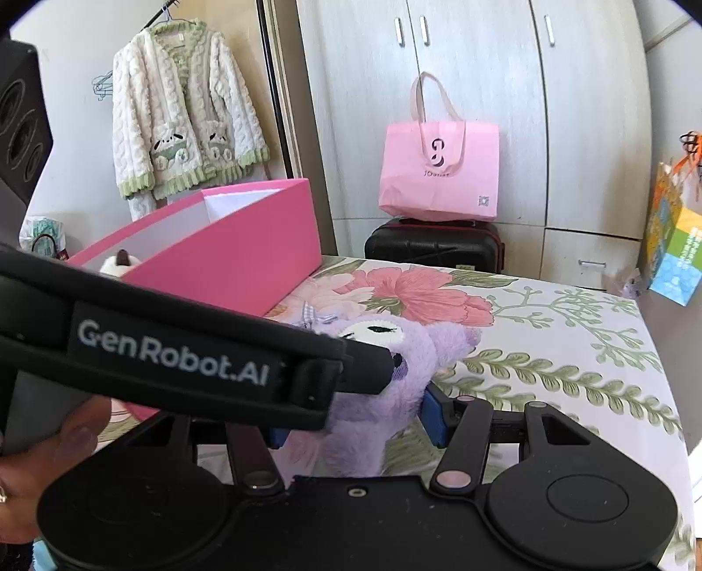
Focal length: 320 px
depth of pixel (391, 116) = 83.1 cm
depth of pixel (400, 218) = 90.7 cm
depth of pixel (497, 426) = 8.6 cm
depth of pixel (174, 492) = 4.7 cm
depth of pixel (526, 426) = 7.6 cm
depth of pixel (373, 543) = 4.1 cm
